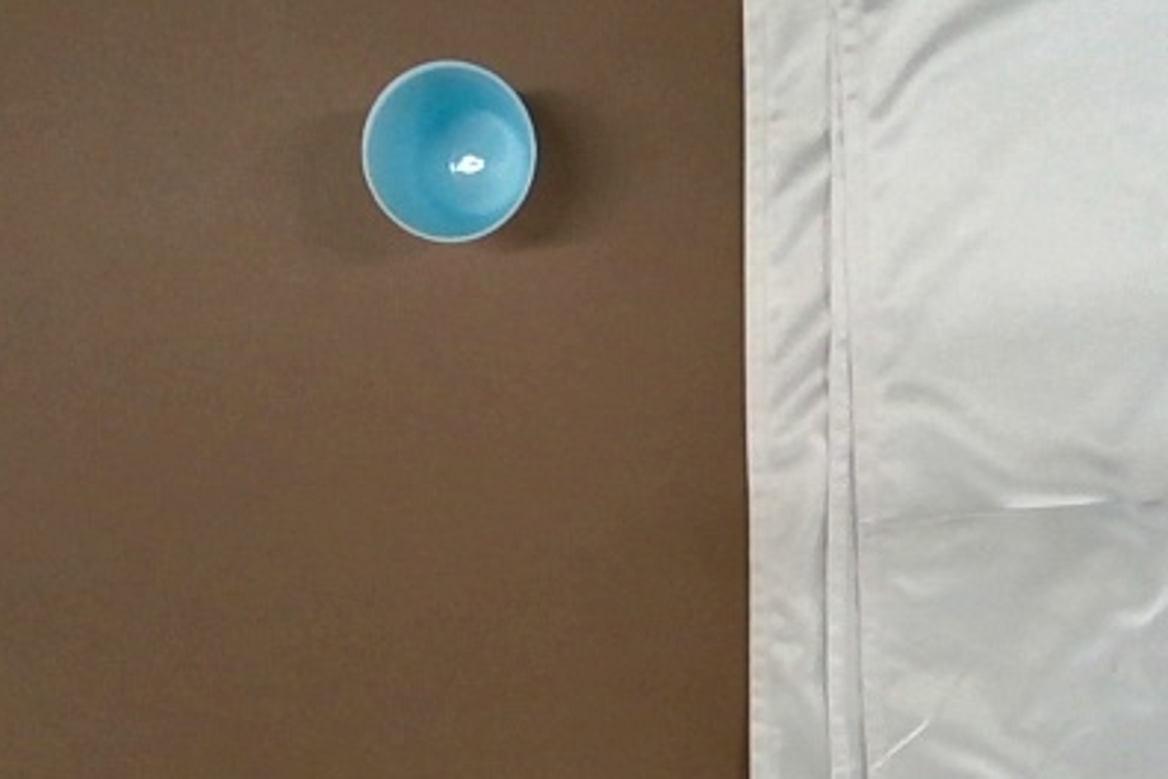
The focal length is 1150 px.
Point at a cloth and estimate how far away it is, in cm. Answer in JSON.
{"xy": [1166, 317], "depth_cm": 57.2}
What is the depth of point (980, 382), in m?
0.582
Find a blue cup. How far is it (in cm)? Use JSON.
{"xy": [449, 149], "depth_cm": 57.0}
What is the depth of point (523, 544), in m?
0.609
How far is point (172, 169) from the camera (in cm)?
58.3
